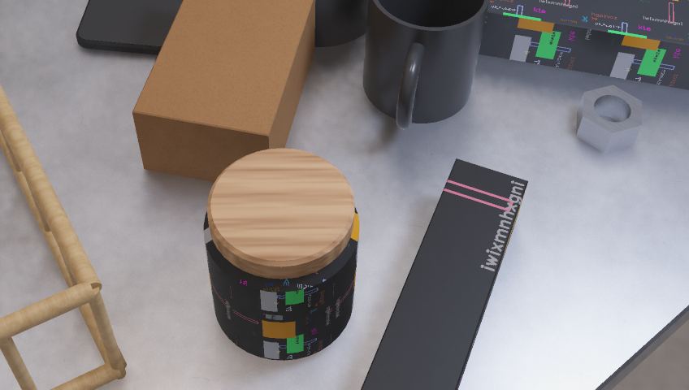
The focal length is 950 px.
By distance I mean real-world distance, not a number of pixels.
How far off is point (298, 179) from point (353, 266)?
56 mm

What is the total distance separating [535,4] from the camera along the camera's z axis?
0.659 meters

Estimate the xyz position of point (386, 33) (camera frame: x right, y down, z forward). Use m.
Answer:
(0.026, -0.101, 0.594)

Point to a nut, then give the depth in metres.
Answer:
[614, 109], 0.647 metres

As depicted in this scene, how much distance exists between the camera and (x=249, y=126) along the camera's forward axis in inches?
22.17

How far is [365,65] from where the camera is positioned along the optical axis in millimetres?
645

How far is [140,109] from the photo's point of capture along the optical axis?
1.864 feet

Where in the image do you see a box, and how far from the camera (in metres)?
[224,84], 0.583 metres

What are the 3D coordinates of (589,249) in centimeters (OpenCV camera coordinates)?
(15.1, 3.4, 58.6)

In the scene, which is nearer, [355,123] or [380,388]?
[380,388]

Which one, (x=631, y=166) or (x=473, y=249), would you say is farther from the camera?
(x=631, y=166)

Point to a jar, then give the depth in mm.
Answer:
(282, 253), 459 mm

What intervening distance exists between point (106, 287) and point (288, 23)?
0.670ft

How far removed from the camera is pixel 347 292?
509 millimetres

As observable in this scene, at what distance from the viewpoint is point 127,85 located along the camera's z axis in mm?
656

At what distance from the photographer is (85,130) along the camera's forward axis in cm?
63.0

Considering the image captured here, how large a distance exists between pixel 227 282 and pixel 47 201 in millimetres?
99

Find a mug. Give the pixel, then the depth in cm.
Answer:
(423,54), 58.6 cm

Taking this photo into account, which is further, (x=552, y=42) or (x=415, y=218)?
(x=552, y=42)

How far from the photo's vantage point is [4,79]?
2.149 ft

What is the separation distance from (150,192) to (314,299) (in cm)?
16.8
